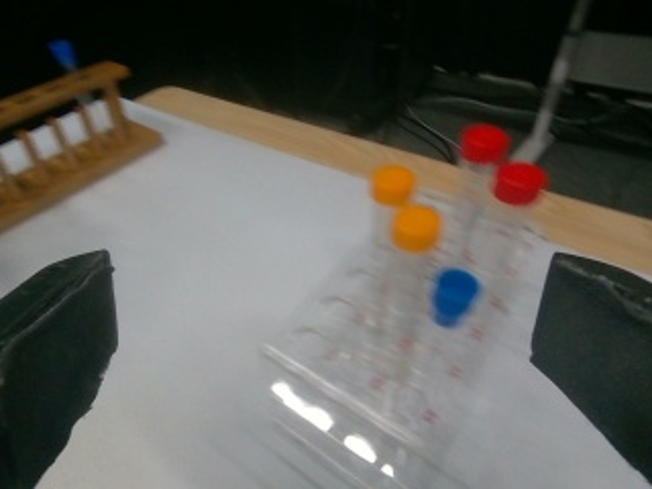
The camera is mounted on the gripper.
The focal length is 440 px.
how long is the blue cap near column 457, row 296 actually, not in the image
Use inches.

0.8 in.

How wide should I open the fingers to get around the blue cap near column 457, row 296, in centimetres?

1.4 cm.

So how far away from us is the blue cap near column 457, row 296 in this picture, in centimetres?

16.0 cm.

